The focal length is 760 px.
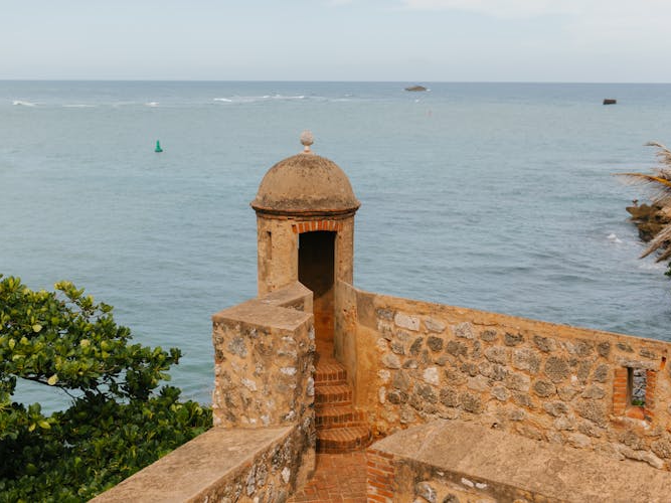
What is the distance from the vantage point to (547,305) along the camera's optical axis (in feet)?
118

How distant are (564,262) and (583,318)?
10688mm

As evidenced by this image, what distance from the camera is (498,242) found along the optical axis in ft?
162

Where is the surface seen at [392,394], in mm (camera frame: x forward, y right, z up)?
(9196, 695, -1737)

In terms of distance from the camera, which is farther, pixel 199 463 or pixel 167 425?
pixel 167 425

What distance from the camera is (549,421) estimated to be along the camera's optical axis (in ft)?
26.2

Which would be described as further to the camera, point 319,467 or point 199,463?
point 319,467

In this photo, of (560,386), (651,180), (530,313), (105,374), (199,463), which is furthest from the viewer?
(530,313)

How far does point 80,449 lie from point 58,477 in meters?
0.59

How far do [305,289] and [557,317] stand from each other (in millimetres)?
26690

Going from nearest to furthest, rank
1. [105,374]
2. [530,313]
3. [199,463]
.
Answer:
[199,463], [105,374], [530,313]

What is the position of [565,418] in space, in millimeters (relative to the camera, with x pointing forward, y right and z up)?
(7875, 2384, -1734)

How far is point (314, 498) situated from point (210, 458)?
66.9 inches

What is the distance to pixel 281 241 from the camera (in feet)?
34.5

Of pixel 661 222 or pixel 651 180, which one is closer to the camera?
pixel 651 180

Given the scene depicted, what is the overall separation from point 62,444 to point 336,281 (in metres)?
4.07

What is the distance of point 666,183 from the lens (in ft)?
42.7

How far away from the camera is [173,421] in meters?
9.47

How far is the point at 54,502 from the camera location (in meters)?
8.00

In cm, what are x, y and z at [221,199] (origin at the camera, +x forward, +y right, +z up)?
(5956, -895, 408)

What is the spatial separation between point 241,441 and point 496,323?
2978mm

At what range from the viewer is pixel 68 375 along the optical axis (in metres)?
8.33

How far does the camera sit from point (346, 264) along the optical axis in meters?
10.8
